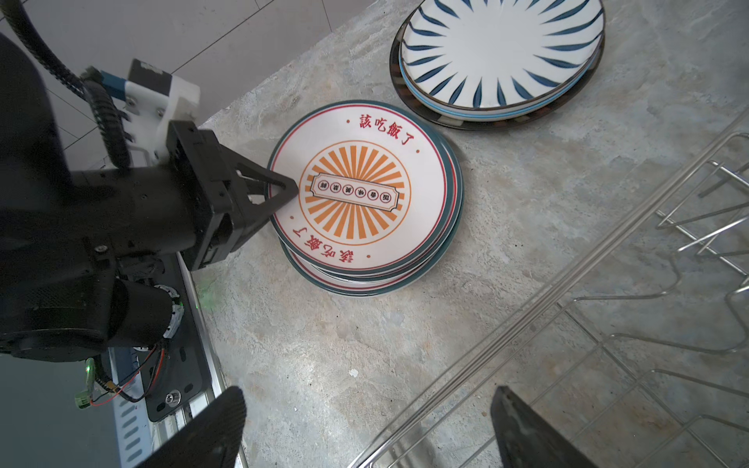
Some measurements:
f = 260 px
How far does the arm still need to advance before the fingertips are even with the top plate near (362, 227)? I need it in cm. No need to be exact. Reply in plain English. Around 19 cm to go.
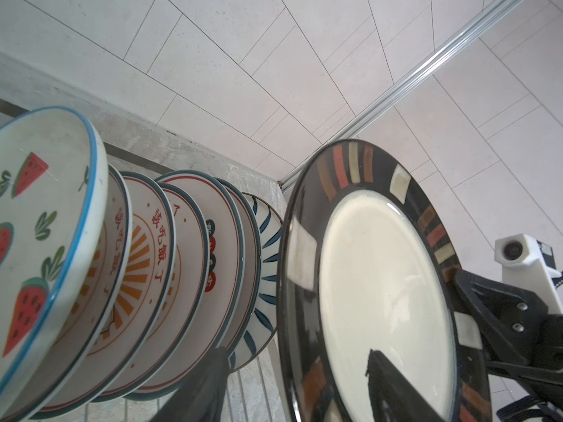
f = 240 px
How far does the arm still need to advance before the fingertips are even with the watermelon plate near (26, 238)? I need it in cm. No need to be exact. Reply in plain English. Around 6 cm to go.
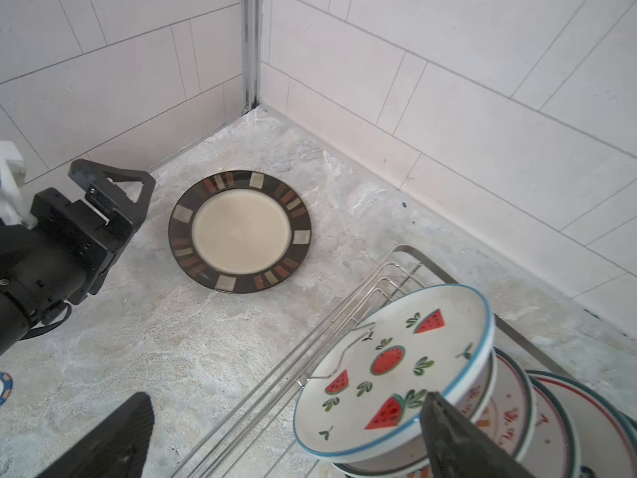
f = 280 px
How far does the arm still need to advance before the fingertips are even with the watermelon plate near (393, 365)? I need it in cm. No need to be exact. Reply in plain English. Around 11 cm to go.
